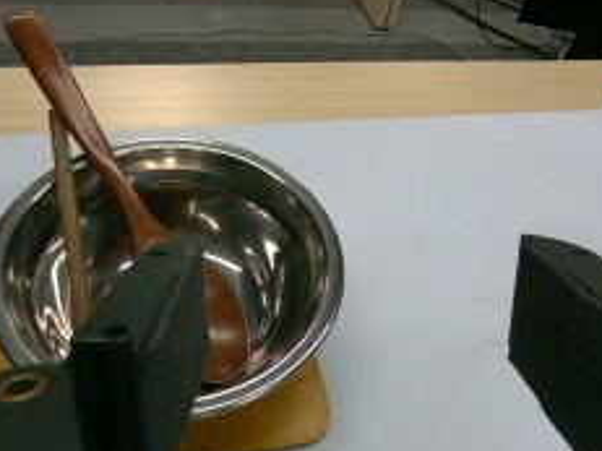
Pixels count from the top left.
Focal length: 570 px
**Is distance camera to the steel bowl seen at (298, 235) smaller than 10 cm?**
no

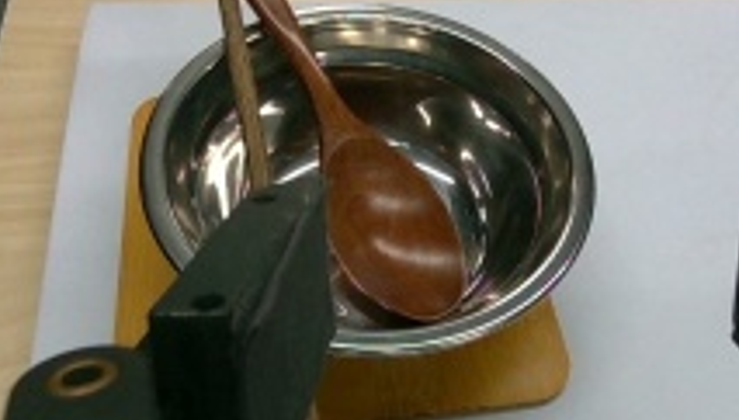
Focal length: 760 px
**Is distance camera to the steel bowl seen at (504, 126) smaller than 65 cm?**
yes

